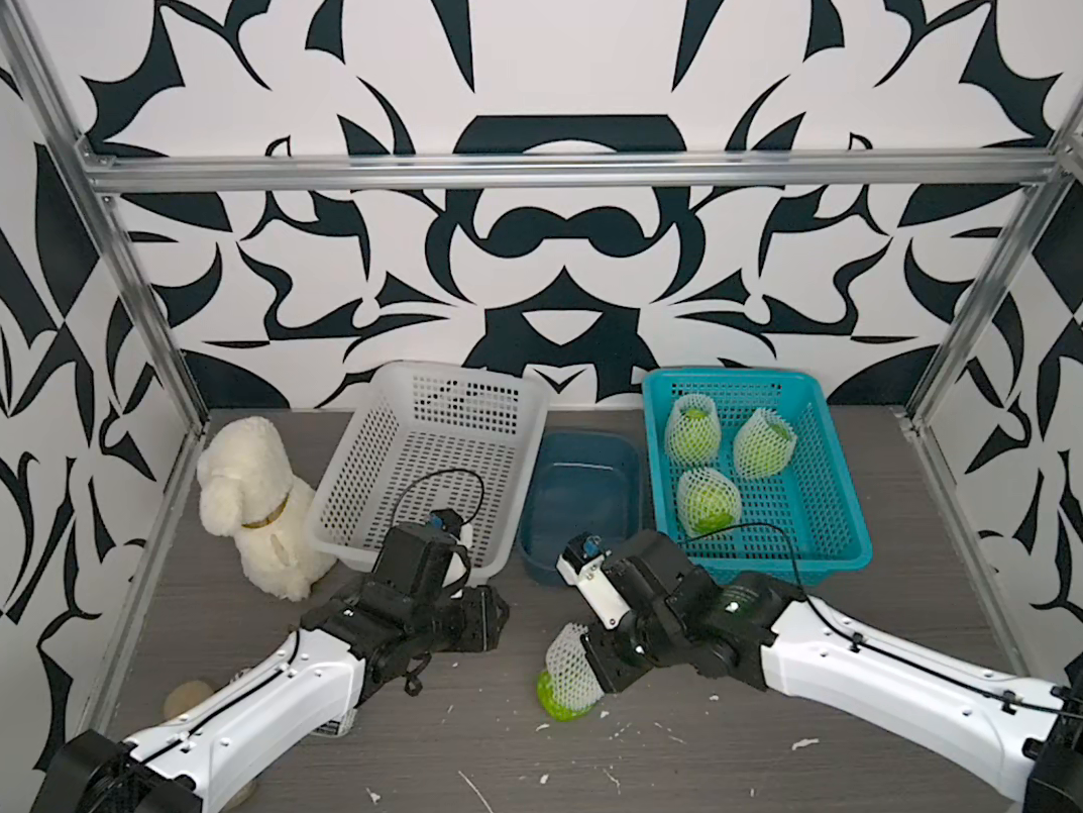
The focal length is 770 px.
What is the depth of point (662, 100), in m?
0.897
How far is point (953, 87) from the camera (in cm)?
88.5
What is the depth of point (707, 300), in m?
1.109
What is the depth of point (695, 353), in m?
1.198
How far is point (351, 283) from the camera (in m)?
1.086
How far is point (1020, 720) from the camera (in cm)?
46.0
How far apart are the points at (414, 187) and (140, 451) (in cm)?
55.6
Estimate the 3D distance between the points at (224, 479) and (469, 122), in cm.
51.2
